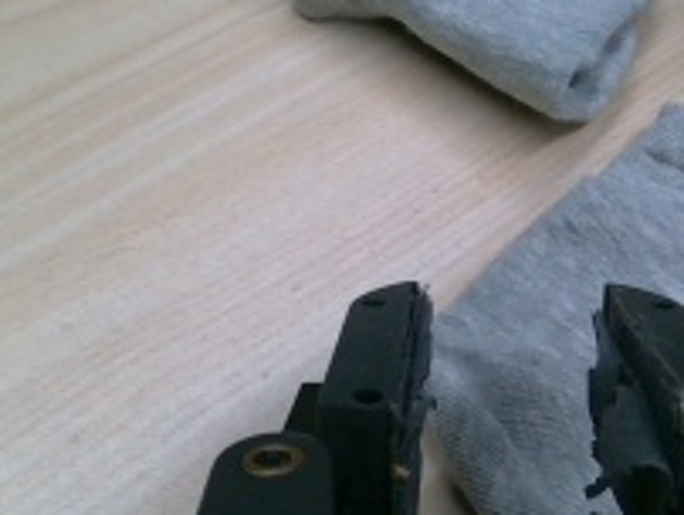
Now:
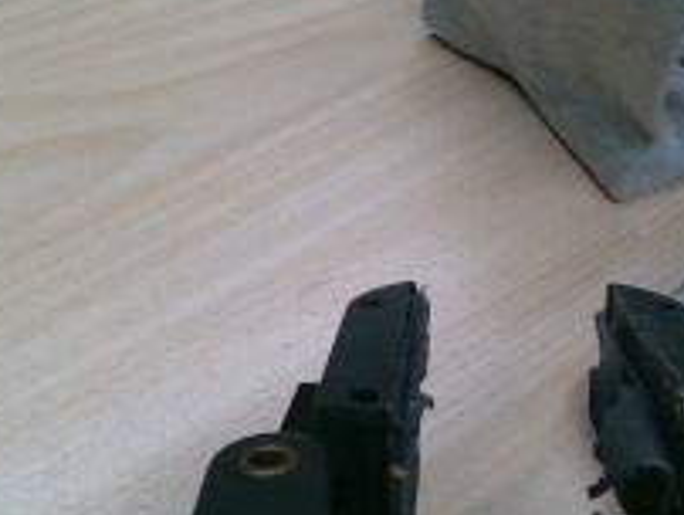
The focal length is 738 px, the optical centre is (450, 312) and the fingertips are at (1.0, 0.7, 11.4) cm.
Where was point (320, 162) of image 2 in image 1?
[122, 119]
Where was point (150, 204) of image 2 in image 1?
out of view
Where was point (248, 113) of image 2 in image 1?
[41, 69]
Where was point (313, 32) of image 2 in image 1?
out of view
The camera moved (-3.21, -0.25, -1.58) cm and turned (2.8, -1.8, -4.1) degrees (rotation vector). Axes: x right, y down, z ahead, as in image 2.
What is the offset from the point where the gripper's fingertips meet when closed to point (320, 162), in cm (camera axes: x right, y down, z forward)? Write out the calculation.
Match in image 1: (122, 119)
Lens distortion: small
Corrected for the turn = (122, 119) rotated by (-2.8, 1.8, 4.1) degrees = (166, 138)
Shift in x = 166 − 320 = -154 px
Pixels from centre = 166 − 450 = -284 px
Depth = (focal length × move right − pixels from centre × move ahead) ÷ shift = (738 × (-3.21) − (-284) × (-1.58)) ÷ (-154) = (-2368.98 − 448.72) ÷ (-154) = -2817.7 ÷ (-154) = 18.3 cm
Right of the camera = (x − centre x) × depth ÷ focal length = (320 − 450) × 18.3 ÷ 738 = -3.2 cm
Down from the camera = (y − centre y) × depth ÷ focal length = (162 − 312) × 18.3 ÷ 738 = -3.7 cm
From the fingertips = (right, down, depth) − fingertips = (-3.2, -3.7, 18.3) − (1.0, 0.7, 11.4) = (-4.2, -4.4, 6.9) cm
Between the fingers? no
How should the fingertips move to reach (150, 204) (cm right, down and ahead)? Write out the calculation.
Match in image 1: out of view, so can't triangulate
Depth ≈ 16.4 cm
Right of the camera = (x − centre x) × depth ÷ focal length = (150 − 450) × 16.4 ÷ 738 = -6.7 cm
Down from the camera = (y − centre y) × depth ÷ focal length = (204 − 312) × 16.4 ÷ 738 = -2.4 cm
From the fingertips = (right, down, depth) − fingertips = (-6.7, -2.4, 16.4) − (1.0, 0.7, 11.4) = (-7.7, -3.1, 5.0) cm
Between the fingers? no
